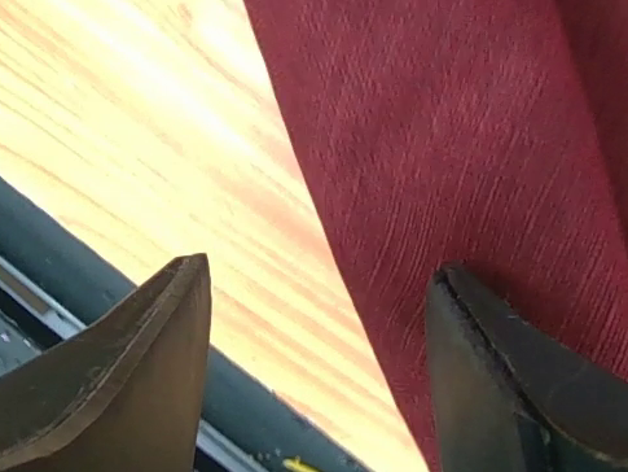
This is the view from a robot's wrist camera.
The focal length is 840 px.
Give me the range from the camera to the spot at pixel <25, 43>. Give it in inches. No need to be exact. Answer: Estimated at 9 inches.
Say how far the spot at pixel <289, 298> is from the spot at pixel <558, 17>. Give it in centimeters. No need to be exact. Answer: Approximately 10 centimeters.
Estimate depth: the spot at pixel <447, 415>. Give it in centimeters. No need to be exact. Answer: Approximately 12 centimeters.
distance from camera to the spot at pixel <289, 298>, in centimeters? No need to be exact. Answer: Its depth is about 22 centimeters.
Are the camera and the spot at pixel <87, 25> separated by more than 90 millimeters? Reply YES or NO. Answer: YES
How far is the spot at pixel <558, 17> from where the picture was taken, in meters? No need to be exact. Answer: Depth: 0.18 meters.
